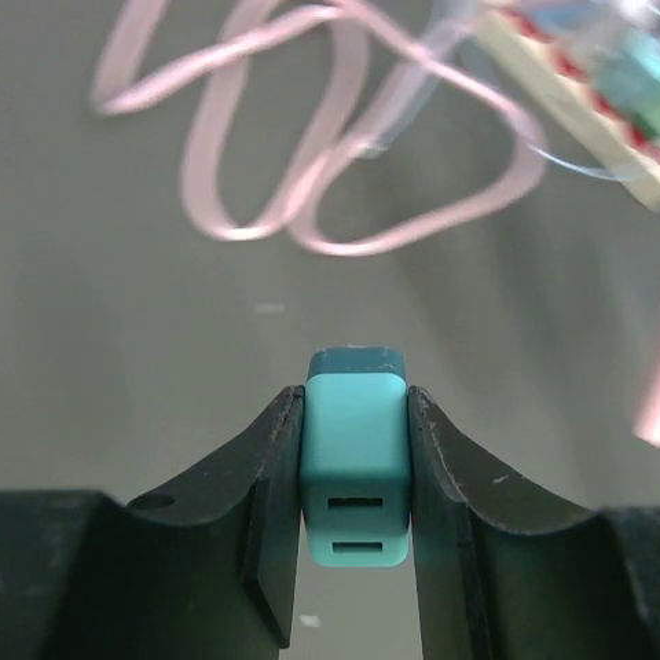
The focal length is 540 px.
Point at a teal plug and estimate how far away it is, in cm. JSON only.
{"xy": [355, 473], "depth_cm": 11.9}
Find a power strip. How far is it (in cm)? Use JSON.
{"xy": [524, 48], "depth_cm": 41.8}
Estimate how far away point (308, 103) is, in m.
0.358
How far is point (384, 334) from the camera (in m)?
0.358
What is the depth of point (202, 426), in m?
0.302
